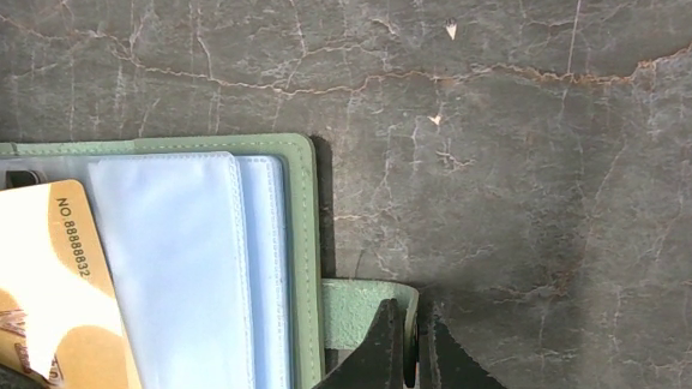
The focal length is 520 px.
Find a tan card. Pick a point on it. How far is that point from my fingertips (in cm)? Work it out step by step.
Where the fingertips would meet: at (414, 310), depth ≈ 15.0 cm
Tan card: at (13, 292), depth ≈ 15.6 cm
Ahead = object depth - fingertip depth = 15.6 - 15.0 = 0.6 cm
Right of the fingertips ≈ -12.2 cm
Down from the fingertips ≈ -0.4 cm
Total distance = sqrt(ahead^2 + right^2 + down^2) = sqrt(0.6^2 + (-12.2)^2 + (-0.4)^2) = 12.2 cm
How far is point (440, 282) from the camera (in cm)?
15.2
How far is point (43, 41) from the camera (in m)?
0.16
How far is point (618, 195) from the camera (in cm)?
14.0
